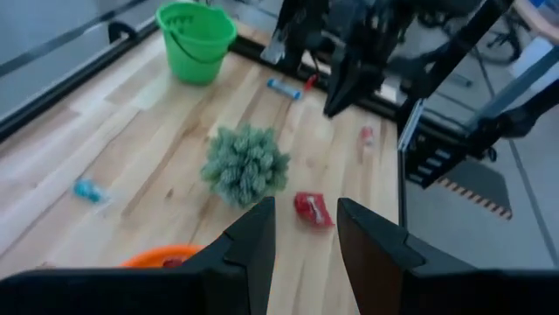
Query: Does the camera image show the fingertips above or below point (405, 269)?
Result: Above.
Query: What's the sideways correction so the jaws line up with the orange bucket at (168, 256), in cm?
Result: 13.7 centimeters to the left.
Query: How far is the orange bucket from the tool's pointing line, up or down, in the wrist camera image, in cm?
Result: 15.2 centimeters down.
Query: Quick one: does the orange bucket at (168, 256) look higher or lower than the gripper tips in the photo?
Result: Lower.
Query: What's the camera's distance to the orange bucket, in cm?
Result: Roughly 31.3 centimeters.
